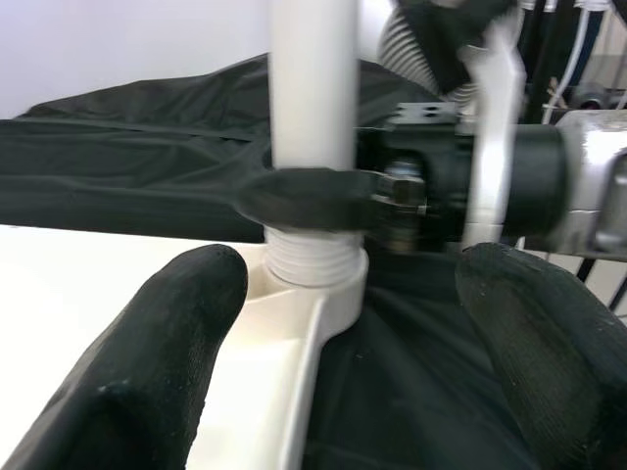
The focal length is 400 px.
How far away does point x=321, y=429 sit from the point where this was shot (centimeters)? 17.8 cm.
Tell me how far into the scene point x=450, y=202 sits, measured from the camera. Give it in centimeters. 14.4 cm.
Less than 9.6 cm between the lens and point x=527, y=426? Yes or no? Yes.
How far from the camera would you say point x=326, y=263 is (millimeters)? 190 mm.
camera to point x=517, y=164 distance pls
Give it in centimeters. 14.2 cm.
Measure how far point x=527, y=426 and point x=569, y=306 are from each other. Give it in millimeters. 23 mm.
